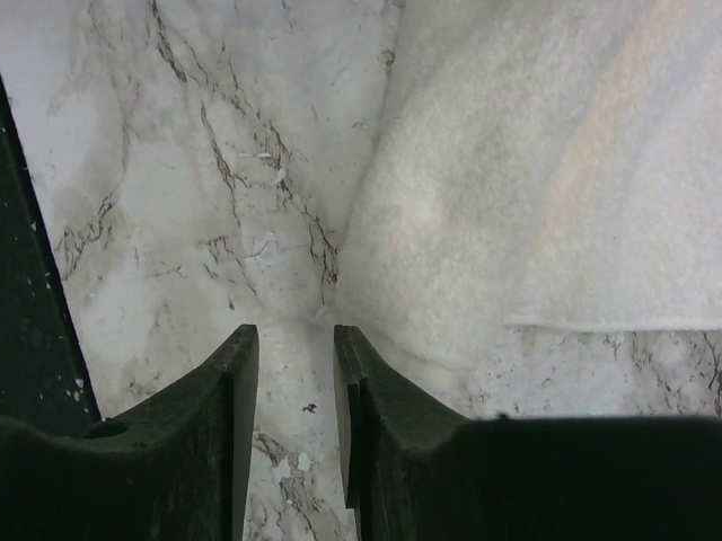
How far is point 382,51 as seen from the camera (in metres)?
0.178

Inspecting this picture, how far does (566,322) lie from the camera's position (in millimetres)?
196

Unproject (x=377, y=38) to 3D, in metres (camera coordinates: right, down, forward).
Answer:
(0.006, -0.083, 0.177)

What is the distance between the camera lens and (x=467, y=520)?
0.038 m

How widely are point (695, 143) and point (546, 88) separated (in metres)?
0.065

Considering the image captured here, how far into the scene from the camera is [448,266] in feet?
0.562

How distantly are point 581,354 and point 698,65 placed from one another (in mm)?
110

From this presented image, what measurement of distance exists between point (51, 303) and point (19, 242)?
0.028 metres

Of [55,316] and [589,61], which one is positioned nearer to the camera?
[589,61]

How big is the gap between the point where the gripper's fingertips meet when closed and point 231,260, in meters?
0.058

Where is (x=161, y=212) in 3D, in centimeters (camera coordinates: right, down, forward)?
(-7.9, -2.3, 18.7)

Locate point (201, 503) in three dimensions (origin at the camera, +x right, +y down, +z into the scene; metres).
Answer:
(-0.024, 0.035, 0.072)

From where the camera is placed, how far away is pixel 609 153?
0.591 ft

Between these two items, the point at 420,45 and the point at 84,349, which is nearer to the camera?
the point at 420,45

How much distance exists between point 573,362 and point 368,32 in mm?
148

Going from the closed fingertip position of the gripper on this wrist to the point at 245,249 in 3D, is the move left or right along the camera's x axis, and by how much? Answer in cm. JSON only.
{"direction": "left", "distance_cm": 2.6}

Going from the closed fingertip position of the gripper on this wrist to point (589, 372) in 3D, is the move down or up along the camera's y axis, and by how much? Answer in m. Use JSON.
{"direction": "down", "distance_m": 0.021}

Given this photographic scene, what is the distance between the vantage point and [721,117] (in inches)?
7.19

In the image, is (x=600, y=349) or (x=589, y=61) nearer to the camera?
(x=589, y=61)

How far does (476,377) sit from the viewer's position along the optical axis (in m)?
0.200

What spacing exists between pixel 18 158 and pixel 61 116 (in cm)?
2.5

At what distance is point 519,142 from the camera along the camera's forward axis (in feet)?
0.544

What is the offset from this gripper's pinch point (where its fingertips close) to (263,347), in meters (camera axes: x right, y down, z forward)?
(-0.021, 0.012, 0.050)

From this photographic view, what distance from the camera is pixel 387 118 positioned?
0.180 metres

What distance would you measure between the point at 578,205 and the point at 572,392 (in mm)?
74
